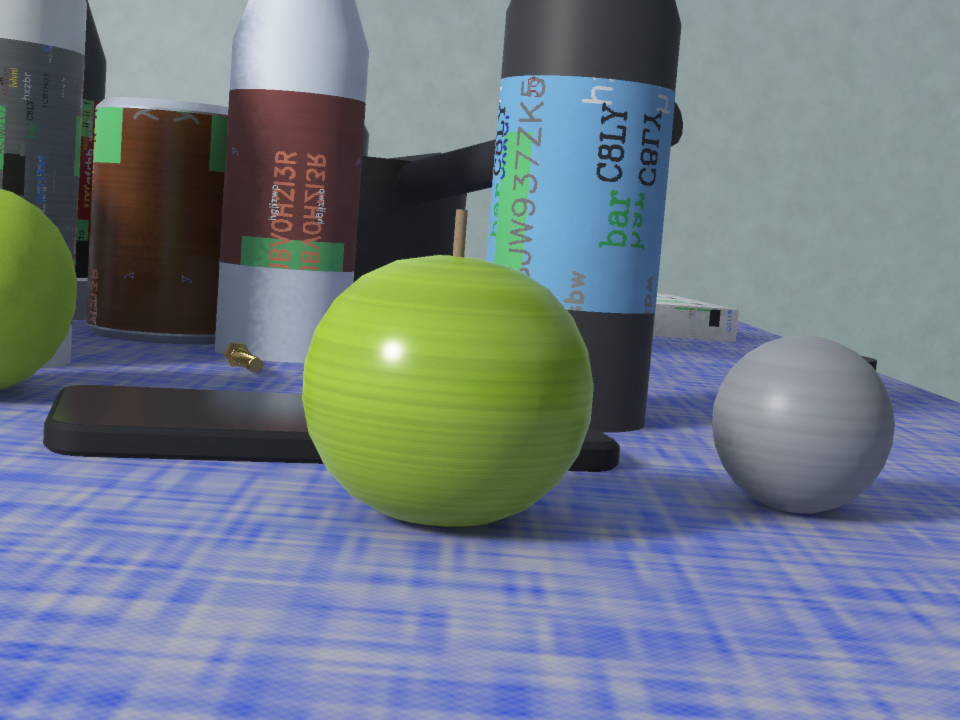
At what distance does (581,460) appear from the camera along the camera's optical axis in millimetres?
358

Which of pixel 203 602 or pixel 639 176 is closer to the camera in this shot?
pixel 203 602

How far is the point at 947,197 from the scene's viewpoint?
4.02 meters

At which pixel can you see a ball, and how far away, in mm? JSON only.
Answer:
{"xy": [803, 424], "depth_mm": 305}

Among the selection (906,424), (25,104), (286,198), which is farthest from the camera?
(286,198)

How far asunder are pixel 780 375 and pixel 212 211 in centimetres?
35.3

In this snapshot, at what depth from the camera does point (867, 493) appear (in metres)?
0.36

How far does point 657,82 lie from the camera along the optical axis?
0.43 metres

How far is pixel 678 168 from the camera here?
3.94m

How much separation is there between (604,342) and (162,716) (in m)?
0.28

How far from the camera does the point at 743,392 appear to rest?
0.32m

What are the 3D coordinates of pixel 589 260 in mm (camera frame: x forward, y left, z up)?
(425, -36, 32)

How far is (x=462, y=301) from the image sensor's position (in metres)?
0.26

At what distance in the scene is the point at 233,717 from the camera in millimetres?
168

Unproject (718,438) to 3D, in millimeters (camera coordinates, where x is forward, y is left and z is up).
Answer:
(323, -59, -19)

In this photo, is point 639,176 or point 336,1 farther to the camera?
point 336,1

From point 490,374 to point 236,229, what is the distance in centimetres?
33.1

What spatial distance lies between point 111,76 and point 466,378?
12.396 feet
